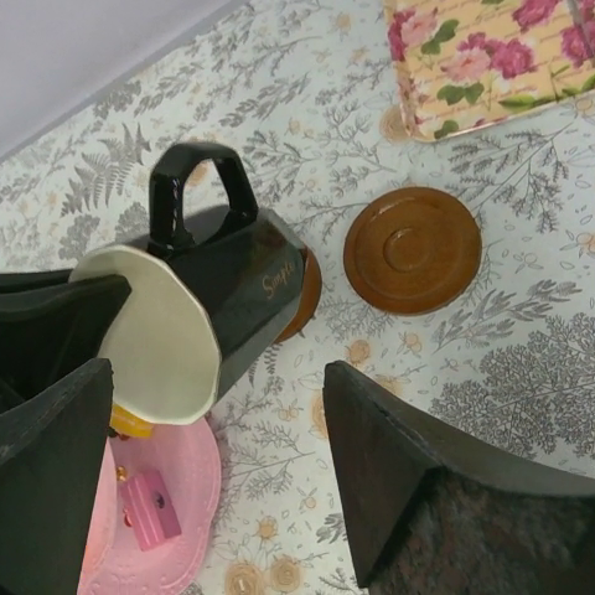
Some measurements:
If you swept your eyes up from the bottom edge of the picture, which of the dark mug or the handle would you come to first? -> the dark mug
Measuring in pixels up from the bottom edge of the photo, is the dark mug at a greater height than the handle? -> no
